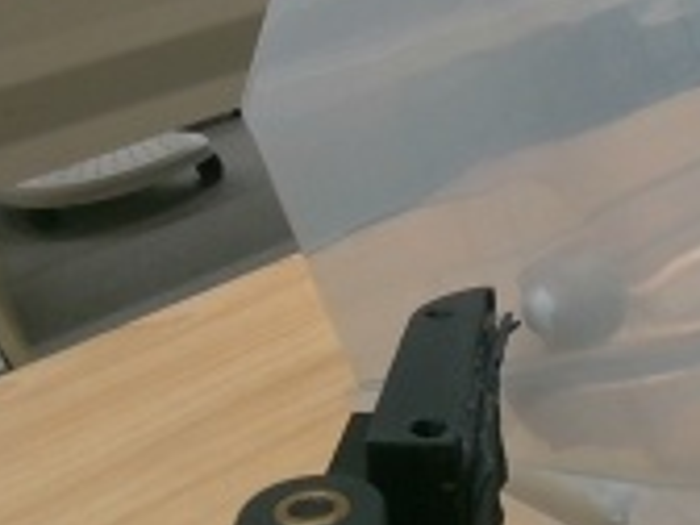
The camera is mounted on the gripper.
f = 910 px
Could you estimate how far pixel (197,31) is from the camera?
1.413 m
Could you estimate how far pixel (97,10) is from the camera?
1.355 m
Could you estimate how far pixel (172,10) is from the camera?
1.388 m
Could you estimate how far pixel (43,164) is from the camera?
1.412 m
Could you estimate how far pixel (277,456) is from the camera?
0.381 m
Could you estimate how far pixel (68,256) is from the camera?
1.889 m
